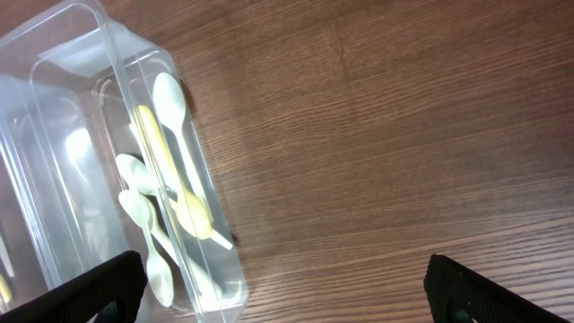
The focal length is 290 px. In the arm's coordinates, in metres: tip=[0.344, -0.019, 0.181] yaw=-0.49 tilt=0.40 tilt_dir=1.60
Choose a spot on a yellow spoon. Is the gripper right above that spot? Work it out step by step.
Yellow spoon: pixel (194, 221)
Going straight down, the gripper lands at: (326, 181)
Gap right in the image ≈ -0.134 m
Gap up in the image ≈ -0.046 m
Image right, in the arm's axes = (cos(yaw), sin(yaw)) = (cos(-0.49), sin(-0.49)) = (0.882, -0.471)
Image up, in the arm's axes = (-sin(yaw), cos(yaw)) = (0.471, 0.882)
Move = gap right × image right + gap up × image up = -0.134 × (0.882, -0.471) + (-0.046) × (0.471, 0.882) = (-0.140, 0.023) m
Goal = tip + move = (0.344, -0.019) + (-0.140, 0.023) = (0.204, 0.004) m
Length of the move = √((-0.140)² + 0.023²) = 0.142 m
Lined up (within 0.02 m)? 0.142 ≥ 0.02, so no
